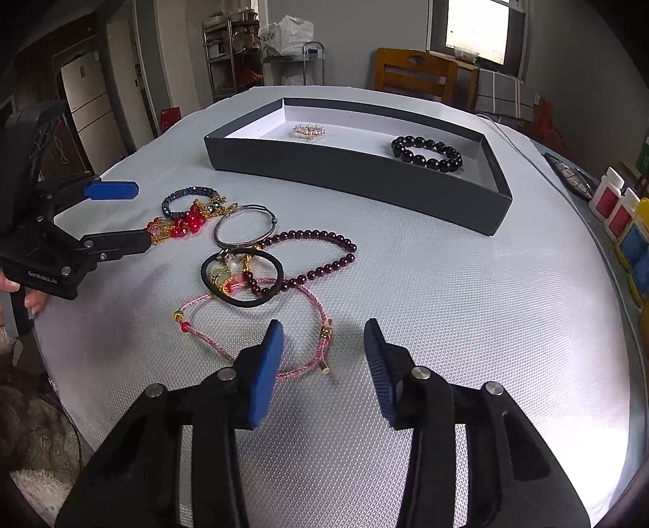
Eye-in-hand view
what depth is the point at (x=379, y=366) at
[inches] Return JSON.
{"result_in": 3.4}
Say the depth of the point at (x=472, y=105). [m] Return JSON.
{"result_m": 0.811}
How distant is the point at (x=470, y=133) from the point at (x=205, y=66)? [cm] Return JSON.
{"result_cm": 271.0}
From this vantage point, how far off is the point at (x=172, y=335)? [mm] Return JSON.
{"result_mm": 127}
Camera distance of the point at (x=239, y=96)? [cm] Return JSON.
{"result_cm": 53.3}
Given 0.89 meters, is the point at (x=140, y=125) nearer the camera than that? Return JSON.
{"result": false}
